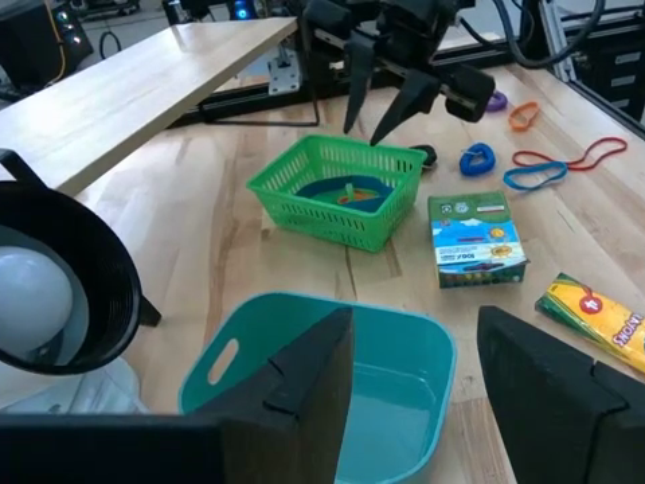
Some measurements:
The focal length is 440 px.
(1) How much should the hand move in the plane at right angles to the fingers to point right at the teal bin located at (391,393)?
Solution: Left 0.2 centimetres; down 14.1 centimetres
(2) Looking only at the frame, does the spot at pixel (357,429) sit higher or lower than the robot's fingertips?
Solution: Lower
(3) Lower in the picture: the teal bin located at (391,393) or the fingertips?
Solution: The teal bin located at (391,393)
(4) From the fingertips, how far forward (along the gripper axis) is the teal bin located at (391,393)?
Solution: About 15.0 centimetres
